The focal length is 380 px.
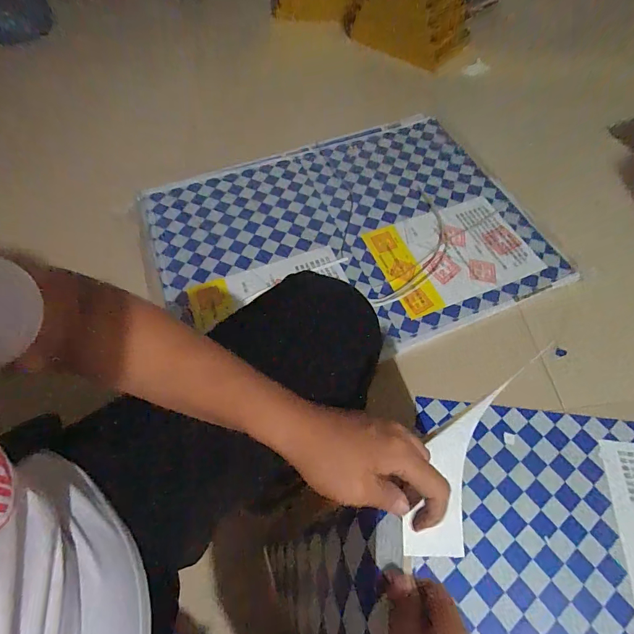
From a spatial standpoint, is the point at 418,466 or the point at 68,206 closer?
the point at 418,466

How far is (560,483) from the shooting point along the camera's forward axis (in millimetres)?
706

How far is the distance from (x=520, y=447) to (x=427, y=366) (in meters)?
0.23

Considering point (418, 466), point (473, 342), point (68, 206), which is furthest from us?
point (68, 206)

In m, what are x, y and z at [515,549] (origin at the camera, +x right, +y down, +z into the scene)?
(0.340, 0.397, 0.655)

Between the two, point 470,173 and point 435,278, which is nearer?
point 435,278

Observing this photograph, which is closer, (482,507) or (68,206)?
(482,507)

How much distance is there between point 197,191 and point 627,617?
4.145ft

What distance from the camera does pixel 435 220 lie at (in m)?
1.01

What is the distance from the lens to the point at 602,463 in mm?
726

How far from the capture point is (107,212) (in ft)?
3.35

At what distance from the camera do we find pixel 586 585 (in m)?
0.63

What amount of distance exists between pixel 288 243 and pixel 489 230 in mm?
517

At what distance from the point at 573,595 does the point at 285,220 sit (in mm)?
956

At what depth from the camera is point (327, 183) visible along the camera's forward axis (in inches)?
43.21

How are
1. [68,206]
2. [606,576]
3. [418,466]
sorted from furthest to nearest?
[68,206]
[606,576]
[418,466]

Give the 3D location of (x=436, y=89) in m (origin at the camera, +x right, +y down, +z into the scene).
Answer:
(0.454, -0.864, 1.454)

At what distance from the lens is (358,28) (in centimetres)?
113.0

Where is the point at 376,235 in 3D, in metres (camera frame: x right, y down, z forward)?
(0.152, -0.210, 0.984)

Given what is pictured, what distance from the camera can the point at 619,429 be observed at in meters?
0.76

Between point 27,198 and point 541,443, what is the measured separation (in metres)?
1.33

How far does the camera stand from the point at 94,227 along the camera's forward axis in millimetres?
1032

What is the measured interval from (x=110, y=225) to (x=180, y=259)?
23.9cm
